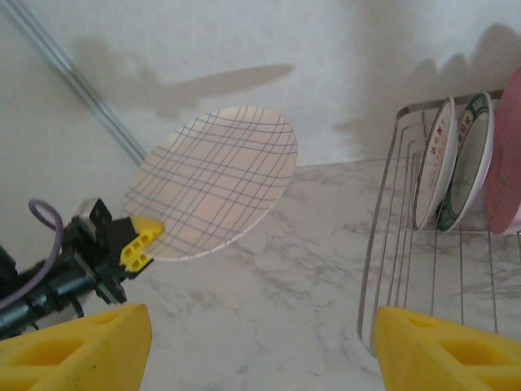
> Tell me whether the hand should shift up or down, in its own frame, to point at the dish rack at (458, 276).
down
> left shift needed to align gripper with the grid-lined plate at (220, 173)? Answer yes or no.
yes
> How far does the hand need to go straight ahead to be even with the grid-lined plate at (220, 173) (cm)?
32.2 centimeters
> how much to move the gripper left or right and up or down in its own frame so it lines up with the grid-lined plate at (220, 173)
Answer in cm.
5.6 centimeters to the left, then 7.2 centimeters down
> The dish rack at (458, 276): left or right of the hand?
right
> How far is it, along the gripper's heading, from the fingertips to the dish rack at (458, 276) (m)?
0.266 meters
